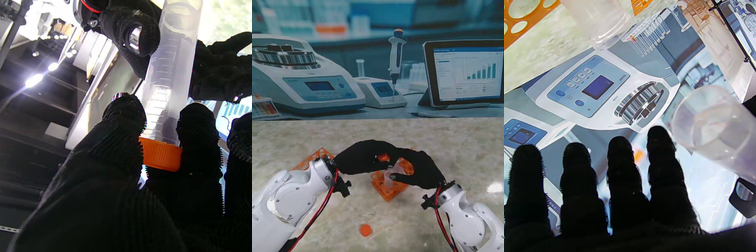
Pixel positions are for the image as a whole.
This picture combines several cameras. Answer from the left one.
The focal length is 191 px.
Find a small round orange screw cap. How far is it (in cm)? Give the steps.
Pixel: (159, 154)
Edge pixels: (155, 168), (161, 141)
Span in the image = √((161 - 155)² + (168 - 141)²) = 28 px
Real span ≈ 1.5 cm
Depth = focal length · real span / span in the image = 191 · 1.5 / 28 = 10.2 cm
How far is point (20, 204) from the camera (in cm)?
218.7
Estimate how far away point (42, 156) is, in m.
3.027
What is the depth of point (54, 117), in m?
3.902
